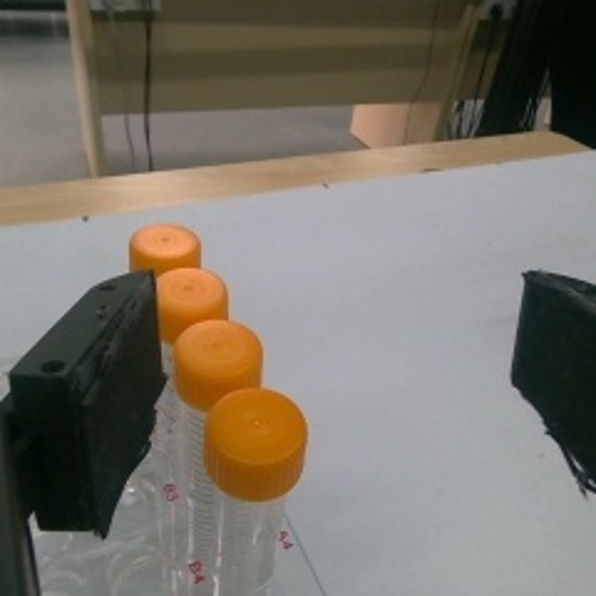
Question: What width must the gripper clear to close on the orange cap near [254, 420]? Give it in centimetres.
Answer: 2.0 cm

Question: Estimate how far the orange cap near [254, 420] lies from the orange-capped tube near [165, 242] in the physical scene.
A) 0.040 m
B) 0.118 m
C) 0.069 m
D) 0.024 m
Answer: C)

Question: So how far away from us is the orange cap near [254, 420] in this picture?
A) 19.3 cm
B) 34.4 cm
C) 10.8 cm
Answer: C)

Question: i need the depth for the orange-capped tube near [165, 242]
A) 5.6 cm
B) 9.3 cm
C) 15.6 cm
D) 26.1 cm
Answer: C)

